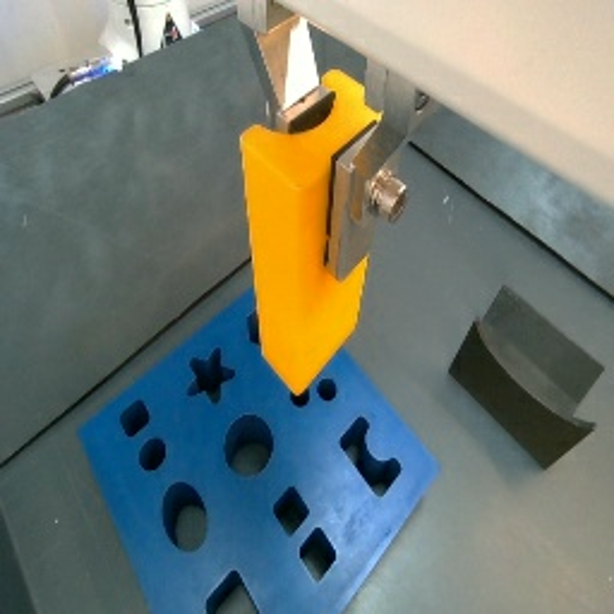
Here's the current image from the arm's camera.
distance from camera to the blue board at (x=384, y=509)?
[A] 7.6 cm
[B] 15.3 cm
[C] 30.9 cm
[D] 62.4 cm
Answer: [C] 30.9 cm
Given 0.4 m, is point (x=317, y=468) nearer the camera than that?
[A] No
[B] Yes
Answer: [B] Yes
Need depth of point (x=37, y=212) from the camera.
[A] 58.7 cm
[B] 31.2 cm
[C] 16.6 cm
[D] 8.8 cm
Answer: [B] 31.2 cm
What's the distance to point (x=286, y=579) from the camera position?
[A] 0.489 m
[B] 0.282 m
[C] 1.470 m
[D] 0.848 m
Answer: [B] 0.282 m
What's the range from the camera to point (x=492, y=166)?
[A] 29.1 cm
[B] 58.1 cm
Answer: [B] 58.1 cm
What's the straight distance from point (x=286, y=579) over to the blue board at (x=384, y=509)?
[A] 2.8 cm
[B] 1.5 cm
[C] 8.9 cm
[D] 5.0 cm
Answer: [C] 8.9 cm
